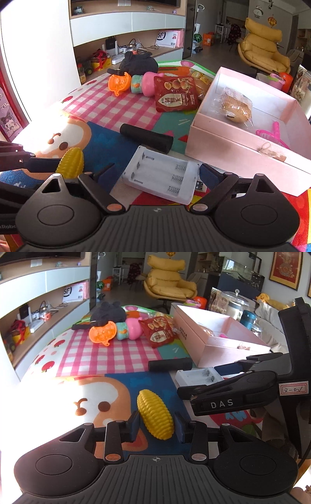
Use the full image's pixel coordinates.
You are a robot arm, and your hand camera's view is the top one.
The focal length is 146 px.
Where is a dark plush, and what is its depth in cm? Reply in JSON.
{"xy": [139, 64], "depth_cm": 28.7}
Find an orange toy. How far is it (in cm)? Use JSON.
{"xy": [118, 82], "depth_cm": 28.3}
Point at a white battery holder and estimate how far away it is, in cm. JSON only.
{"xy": [161, 178], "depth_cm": 13.1}
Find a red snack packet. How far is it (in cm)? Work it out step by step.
Pixel: (176, 93)
Edge pixels: (154, 93), (197, 90)
Span in the image = sqrt((197 - 154)**2 + (93 - 90)**2) = 43 px
Physical span ~ 8.0 cm
Distance from the camera = focal length * physical span / span in the image = 146 * 8.0 / 43 = 27.2 cm
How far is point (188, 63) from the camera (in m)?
0.434
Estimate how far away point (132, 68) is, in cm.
28.5
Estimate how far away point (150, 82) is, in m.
0.263
